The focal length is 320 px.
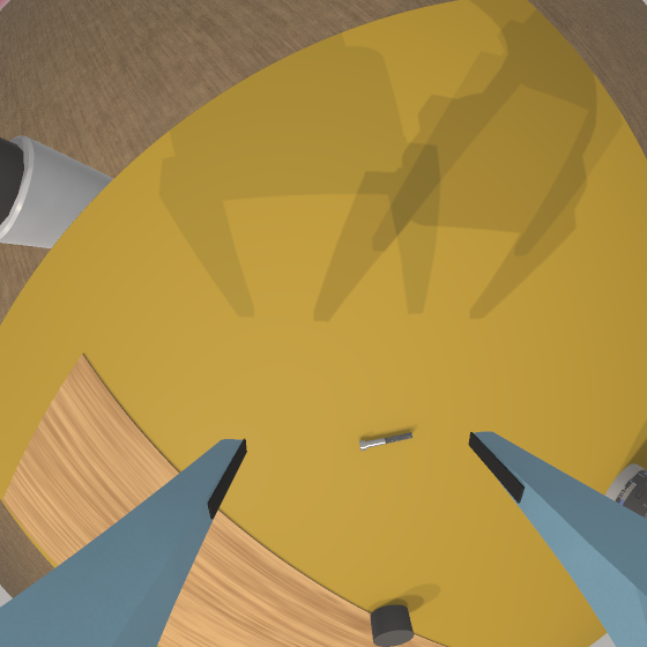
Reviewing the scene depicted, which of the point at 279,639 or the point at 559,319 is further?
the point at 279,639

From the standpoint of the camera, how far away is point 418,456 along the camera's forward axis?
0.580 ft

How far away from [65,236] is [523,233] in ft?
1.002

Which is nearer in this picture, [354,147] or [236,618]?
[354,147]

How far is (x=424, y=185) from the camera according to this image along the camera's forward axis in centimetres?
16.1

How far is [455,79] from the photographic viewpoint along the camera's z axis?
153mm

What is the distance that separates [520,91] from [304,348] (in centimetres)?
23.5

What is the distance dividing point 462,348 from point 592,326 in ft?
0.365

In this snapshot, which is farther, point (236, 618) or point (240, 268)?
point (236, 618)

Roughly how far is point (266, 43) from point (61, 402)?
4.135ft

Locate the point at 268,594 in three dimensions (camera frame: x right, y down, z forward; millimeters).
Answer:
(-45, 222, 190)

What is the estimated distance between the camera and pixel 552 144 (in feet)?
0.510

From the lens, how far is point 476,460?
0.177 meters

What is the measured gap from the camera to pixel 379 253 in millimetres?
165

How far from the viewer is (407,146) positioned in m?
0.159

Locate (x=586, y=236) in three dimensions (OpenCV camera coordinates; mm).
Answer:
(184, -61, 162)

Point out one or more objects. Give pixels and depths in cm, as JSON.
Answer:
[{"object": "cylinder", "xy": [391, 625], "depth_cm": 16.8}, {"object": "bolt", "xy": [384, 440], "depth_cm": 17.1}]

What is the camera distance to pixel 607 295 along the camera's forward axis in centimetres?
16.5
